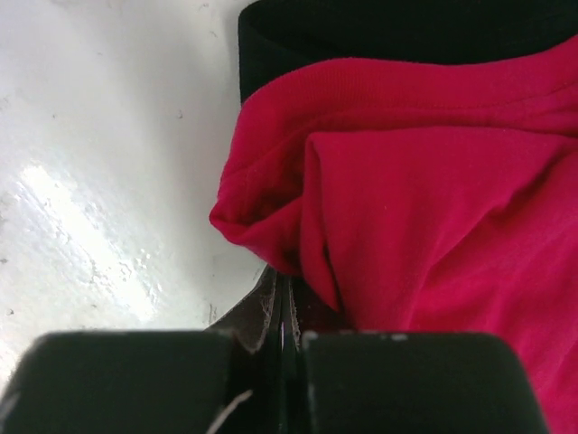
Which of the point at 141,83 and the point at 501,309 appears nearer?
the point at 141,83

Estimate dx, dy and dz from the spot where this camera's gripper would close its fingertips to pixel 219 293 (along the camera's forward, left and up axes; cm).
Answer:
(0.1, 2.7, -1.1)

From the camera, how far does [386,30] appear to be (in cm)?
12.2

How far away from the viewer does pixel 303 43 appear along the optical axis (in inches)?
4.78

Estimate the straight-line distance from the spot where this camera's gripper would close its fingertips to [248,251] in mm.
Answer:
16

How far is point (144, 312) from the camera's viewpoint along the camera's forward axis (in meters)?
0.14

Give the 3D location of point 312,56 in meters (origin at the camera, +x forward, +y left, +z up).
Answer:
(0.123, -0.009, 0.056)

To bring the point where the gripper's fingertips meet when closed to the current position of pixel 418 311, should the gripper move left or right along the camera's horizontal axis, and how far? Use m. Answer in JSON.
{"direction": "right", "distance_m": 0.051}

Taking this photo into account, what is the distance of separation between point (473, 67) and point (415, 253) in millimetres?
70

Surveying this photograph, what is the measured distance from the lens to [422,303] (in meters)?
0.13

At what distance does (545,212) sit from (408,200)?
0.05 m

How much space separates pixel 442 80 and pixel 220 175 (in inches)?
3.41

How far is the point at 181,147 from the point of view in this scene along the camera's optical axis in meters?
0.12

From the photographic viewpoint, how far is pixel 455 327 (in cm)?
13.4

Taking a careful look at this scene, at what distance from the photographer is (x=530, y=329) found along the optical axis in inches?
5.50

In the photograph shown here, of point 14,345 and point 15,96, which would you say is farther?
point 14,345

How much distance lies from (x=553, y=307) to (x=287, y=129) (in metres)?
0.12

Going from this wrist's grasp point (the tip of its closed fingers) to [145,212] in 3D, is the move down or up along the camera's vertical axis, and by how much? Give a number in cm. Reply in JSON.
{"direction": "up", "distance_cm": 2.3}

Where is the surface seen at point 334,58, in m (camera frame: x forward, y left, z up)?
(0.124, -0.017, 0.056)

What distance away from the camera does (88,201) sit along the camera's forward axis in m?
0.12

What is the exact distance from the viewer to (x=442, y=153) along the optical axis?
0.404ft

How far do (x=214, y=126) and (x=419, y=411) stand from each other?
113 mm

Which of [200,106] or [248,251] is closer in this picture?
[200,106]

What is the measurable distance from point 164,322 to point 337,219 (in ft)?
0.28

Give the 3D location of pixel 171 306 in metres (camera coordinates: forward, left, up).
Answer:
(0.146, 0.048, -0.037)
